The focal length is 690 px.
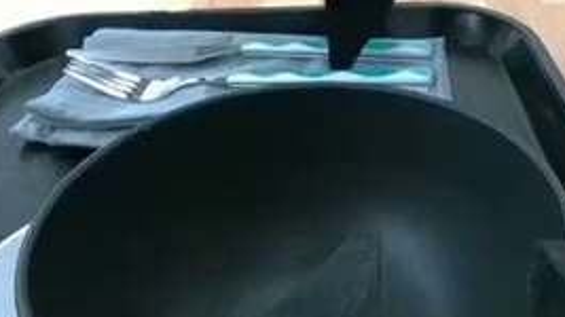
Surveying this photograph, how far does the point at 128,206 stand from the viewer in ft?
0.783

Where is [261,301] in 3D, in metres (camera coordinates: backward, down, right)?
(-0.258, 0.052, -0.007)

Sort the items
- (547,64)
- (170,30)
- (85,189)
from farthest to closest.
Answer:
(170,30)
(547,64)
(85,189)

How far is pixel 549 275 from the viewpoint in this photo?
90 millimetres

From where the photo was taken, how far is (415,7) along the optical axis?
1.558 ft

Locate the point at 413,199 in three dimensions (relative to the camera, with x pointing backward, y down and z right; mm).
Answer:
(-252, 15, 49)

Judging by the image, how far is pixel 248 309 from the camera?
25.5cm

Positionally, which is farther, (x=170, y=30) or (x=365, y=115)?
(x=170, y=30)

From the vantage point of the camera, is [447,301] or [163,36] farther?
[163,36]

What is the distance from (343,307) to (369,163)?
0.184 m

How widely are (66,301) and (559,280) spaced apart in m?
0.153

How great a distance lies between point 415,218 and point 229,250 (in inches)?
2.77

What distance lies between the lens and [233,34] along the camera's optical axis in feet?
1.538

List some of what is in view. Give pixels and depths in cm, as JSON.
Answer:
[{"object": "bowl", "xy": [267, 244], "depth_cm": 26.7}]

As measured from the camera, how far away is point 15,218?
0.353 metres

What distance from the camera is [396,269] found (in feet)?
0.823

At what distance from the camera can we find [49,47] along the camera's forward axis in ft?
1.649

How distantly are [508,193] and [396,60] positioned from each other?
21.8cm
